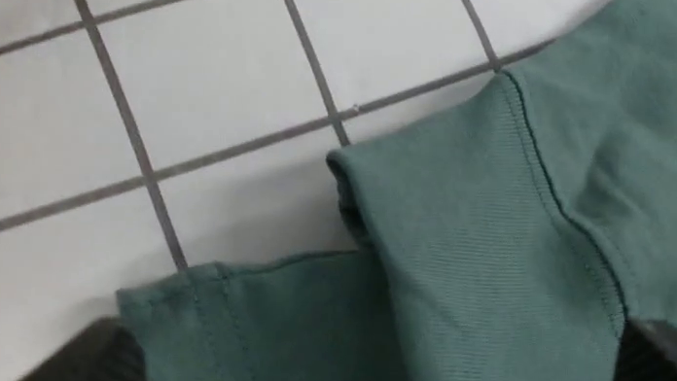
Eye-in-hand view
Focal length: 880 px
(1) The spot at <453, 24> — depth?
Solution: 23.0 centimeters.
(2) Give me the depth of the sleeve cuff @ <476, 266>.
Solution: 19.5 centimeters.
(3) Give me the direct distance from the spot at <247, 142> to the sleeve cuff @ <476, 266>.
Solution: 6.2 centimeters.
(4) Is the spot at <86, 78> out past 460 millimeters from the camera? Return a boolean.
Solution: False
